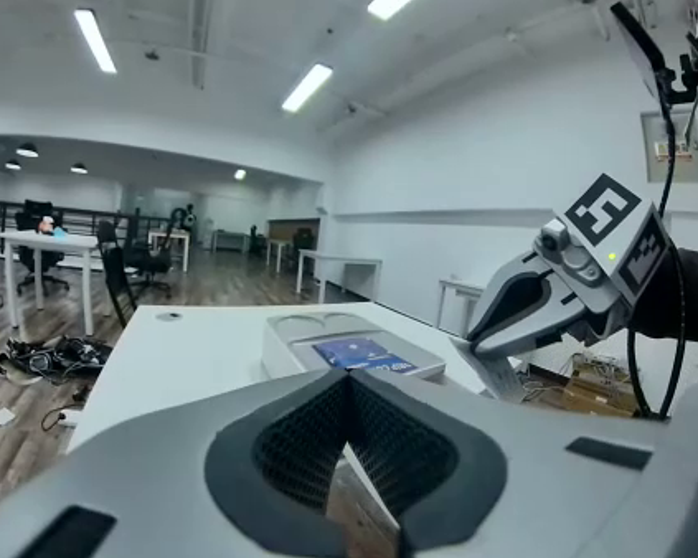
The surface at column 235, row 172 lies at roughly 4.74 m from the camera.
The surface at column 429, row 255 lies at roughly 2.95 m from the camera.
As the crow flies, the surface at column 448, row 83 to the surface at column 248, row 42 is 2.60 m.
